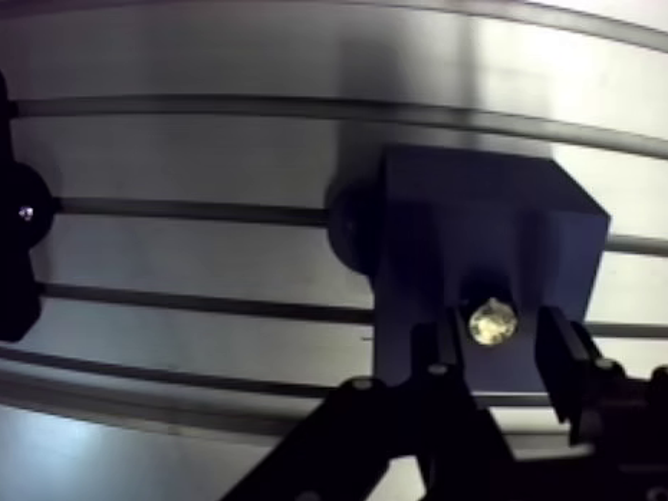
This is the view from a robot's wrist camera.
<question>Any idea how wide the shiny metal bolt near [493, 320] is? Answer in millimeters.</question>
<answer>About 16 millimeters.</answer>
